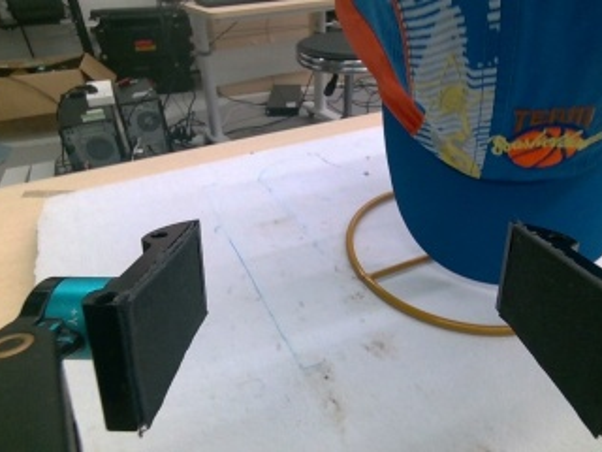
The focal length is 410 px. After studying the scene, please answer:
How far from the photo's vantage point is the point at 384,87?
0.21 m

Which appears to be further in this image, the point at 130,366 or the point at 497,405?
the point at 497,405

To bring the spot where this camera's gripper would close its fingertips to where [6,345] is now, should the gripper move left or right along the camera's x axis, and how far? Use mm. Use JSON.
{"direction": "left", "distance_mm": 57}

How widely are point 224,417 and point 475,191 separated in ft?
0.56

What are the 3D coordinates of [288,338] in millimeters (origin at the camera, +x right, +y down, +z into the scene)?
(-7, 63, 229)

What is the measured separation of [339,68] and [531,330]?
110.9cm

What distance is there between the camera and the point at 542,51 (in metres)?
0.15

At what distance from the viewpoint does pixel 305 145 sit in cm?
43.6

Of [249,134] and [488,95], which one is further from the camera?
[249,134]

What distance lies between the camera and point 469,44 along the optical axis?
0.15 metres

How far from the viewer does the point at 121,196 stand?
0.36 meters

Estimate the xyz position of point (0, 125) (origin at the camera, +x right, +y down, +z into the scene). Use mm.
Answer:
(-1486, -500, 2052)

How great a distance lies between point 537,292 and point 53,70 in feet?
8.49

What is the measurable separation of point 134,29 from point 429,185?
2625 millimetres

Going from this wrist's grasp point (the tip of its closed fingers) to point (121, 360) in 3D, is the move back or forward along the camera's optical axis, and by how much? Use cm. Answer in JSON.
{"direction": "back", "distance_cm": 4.4}

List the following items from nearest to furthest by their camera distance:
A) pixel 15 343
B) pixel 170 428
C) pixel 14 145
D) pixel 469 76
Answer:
pixel 15 343
pixel 469 76
pixel 170 428
pixel 14 145

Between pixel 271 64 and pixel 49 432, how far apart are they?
2.01 meters

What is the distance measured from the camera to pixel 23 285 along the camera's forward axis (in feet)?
0.94

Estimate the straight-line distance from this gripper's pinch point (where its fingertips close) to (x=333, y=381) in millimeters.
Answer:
117

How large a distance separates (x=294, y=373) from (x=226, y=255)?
0.361 ft

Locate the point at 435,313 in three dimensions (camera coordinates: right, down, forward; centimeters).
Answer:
(8.0, 5.2, 24.0)

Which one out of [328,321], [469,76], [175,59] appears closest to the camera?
[469,76]

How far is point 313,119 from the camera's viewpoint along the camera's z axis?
2.19 meters

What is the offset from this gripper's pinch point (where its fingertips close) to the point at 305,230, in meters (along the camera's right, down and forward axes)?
(-0.009, -0.004, 0.199)

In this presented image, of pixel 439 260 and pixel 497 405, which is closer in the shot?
pixel 497 405

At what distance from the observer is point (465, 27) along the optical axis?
15.1cm

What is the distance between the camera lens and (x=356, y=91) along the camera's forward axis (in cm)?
258.0
